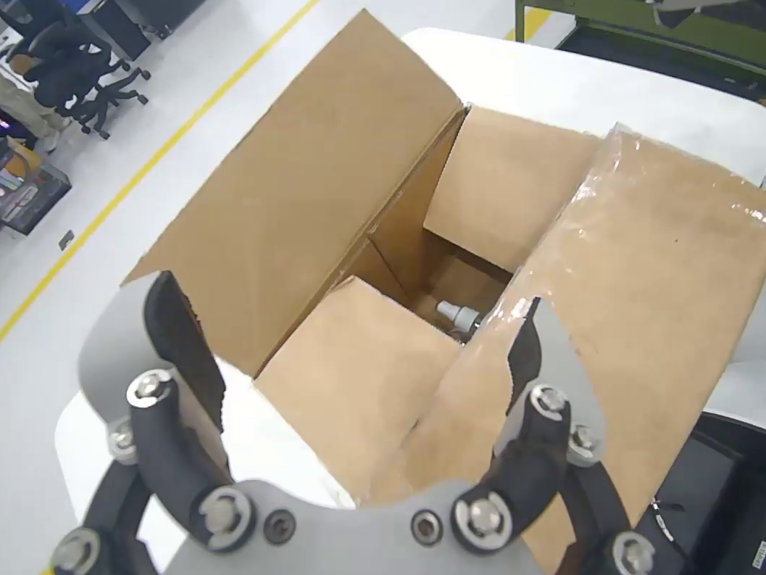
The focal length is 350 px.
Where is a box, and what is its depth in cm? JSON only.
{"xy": [311, 187], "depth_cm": 29.4}
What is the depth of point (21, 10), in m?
2.095
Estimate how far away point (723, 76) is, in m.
0.878
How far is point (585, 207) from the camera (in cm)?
23.1
